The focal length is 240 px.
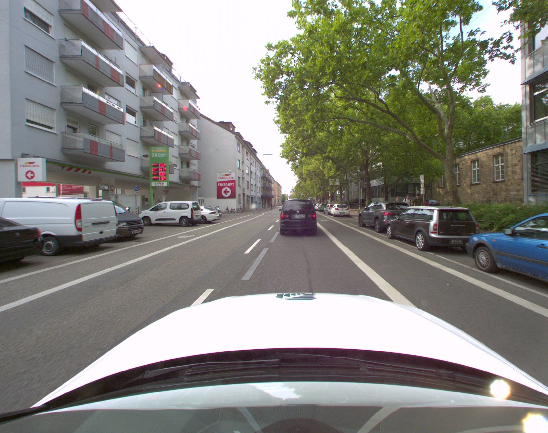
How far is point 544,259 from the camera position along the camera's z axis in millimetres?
3698

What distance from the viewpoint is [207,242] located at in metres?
10.1

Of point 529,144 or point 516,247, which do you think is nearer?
point 516,247

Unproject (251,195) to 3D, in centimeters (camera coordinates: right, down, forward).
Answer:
(-461, -435, 5039)

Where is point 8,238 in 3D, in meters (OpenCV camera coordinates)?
(-6.70, 0.54, 6.71)

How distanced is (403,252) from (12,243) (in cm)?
1070

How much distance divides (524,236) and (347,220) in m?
16.6

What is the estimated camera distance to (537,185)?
1158 cm

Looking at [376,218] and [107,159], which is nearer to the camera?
[376,218]

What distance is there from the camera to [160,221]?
709 inches

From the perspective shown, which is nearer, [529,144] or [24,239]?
[24,239]

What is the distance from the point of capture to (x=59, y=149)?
15.5 metres

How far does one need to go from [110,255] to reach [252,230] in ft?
22.8

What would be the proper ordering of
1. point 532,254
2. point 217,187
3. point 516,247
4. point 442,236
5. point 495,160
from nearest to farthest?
point 532,254, point 516,247, point 442,236, point 495,160, point 217,187

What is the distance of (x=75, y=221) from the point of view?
8.42 metres

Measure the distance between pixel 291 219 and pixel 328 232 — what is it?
2.53 m

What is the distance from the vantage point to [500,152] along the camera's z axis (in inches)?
988

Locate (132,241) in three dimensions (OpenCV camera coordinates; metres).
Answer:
(-6.41, 1.08, 11.64)

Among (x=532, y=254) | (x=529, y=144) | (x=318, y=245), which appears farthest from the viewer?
(x=529, y=144)

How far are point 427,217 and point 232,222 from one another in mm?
15853

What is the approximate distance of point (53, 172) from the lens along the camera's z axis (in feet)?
57.8

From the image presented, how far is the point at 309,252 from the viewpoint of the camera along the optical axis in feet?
23.9

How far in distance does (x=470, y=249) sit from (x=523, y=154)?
40.2 feet
